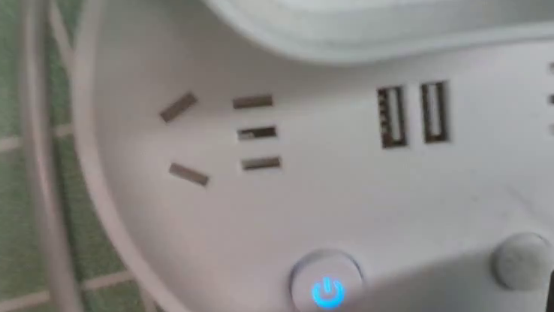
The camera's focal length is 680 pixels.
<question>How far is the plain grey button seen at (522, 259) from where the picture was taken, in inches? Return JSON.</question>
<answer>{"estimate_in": 5.3}</answer>
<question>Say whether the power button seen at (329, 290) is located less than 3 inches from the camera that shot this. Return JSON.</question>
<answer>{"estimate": false}</answer>
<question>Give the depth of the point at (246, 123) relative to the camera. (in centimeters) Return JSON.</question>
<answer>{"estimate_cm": 12.9}</answer>
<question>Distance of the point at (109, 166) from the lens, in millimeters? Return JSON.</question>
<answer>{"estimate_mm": 134}</answer>
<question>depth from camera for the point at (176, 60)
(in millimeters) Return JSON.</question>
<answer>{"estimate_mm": 127}</answer>
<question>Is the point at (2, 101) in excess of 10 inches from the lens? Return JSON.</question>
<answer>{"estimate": false}</answer>
